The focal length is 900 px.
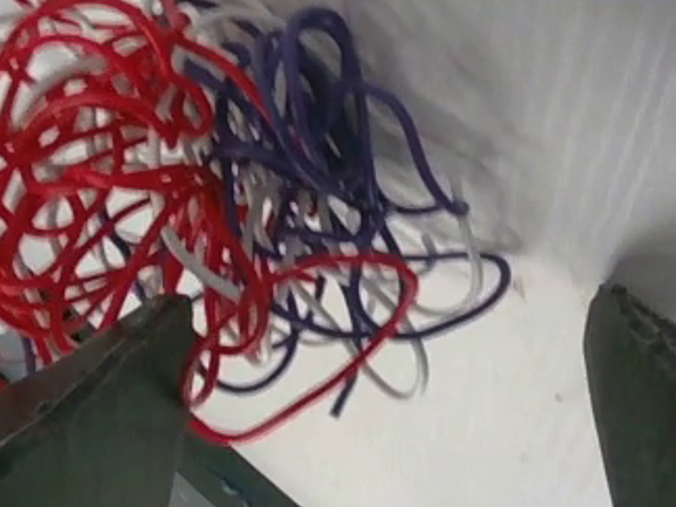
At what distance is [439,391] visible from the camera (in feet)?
0.712

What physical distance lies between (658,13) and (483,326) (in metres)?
0.090

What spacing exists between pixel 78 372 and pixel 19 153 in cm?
6.0

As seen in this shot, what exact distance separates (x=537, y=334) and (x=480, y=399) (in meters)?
0.039

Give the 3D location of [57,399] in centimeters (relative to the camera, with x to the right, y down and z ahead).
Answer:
(-2.9, 1.5, 9.6)

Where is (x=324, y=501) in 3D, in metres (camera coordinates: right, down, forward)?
(-0.005, 0.095, 0.354)

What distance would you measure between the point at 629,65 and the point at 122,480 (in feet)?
0.268

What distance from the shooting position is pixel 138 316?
0.422 ft

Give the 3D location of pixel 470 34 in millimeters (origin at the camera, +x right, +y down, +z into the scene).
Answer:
(20, -33, 129)

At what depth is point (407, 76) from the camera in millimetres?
146

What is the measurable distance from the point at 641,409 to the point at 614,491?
0.069ft

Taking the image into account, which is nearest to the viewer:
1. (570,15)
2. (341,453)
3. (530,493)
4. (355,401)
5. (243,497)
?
(570,15)

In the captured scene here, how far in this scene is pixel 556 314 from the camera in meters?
0.161

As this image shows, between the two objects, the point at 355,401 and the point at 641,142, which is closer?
the point at 641,142

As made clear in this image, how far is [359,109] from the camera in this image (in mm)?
157

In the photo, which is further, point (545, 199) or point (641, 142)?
point (545, 199)

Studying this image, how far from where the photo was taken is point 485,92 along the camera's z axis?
0.446ft

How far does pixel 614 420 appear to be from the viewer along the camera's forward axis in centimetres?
12.7

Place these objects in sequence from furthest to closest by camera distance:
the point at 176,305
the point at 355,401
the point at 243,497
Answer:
the point at 243,497 → the point at 355,401 → the point at 176,305

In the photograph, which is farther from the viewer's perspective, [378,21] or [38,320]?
[38,320]

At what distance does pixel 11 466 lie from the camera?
0.264 feet

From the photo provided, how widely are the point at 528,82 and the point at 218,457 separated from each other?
33.7 cm

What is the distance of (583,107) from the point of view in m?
0.124
